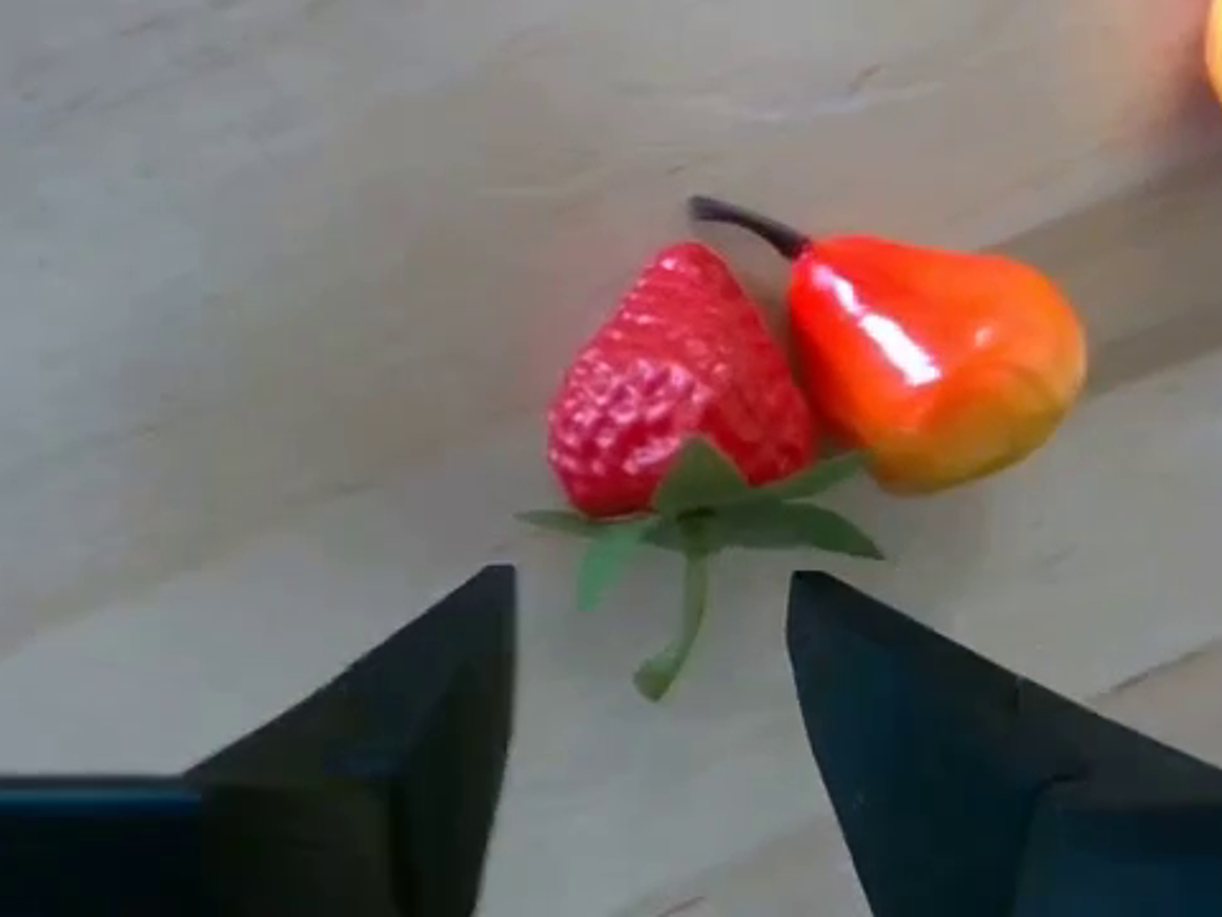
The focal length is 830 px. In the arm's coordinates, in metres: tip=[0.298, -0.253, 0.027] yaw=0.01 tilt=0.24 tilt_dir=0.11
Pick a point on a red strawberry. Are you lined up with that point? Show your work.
Red strawberry: pixel (665, 388)
Spot straight below the gripper: (627, 576)
Error right in the image ≈ -0.004 m
Error up in the image ≈ 0.033 m
Image right, in the arm's axes = (cos(yaw), sin(yaw)) = (cos(0.01), sin(0.01)) = (1.000, 0.010)
Image up, in the arm's axes = (-sin(yaw), cos(yaw)) = (-0.010, 1.000)
Move = error right * image right + error up * image up = -0.004 * (1.000, 0.010) + 0.033 * (-0.010, 1.000) = (-0.004, 0.033) m
Target = tip + move = (0.298, -0.253) + (-0.004, 0.033) = (0.294, -0.220) m
Length of the move = sqrt((-0.004)^2 + 0.033^2) = 0.033 m
Lined up (within 0.02 m)? 0.033 >= 0.02, so no
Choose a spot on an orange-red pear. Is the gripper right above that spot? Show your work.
Orange-red pear: pixel (938, 357)
Spot straight below the gripper: (627, 576)
Error right in the image ≈ 0.028 m
Error up in the image ≈ 0.035 m
Image right, in the arm's axes = (cos(yaw), sin(yaw)) = (cos(0.01), sin(0.01)) = (1.000, 0.010)
Image up, in the arm's axes = (-sin(yaw), cos(yaw)) = (-0.010, 1.000)
Move = error right * image right + error up * image up = 0.028 * (1.000, 0.010) + 0.035 * (-0.010, 1.000) = (0.028, 0.035) m
Target = tip + move = (0.298, -0.253) + (0.028, 0.035) = (0.326, -0.218) m
Length of the move = sqrt(0.028^2 + 0.035^2) = 0.045 m
Lined up (within 0.02 m)? 0.045 >= 0.02, so no
